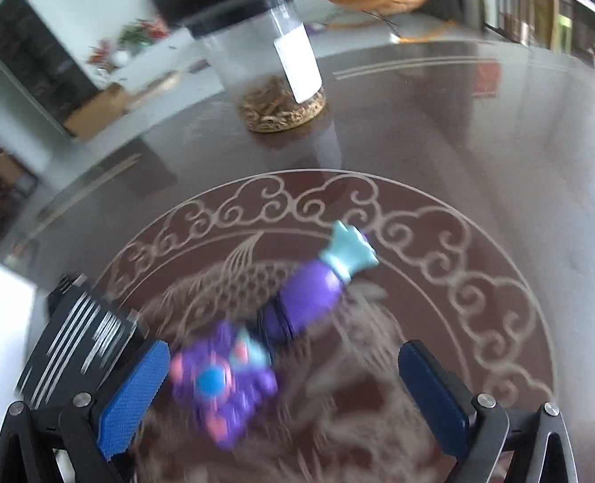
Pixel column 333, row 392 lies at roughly 11.3 cm from the camera.
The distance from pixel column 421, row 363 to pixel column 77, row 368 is 18.2 cm.
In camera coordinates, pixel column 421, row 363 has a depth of 8.4 cm.
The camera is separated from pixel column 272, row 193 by 18.4 cm.
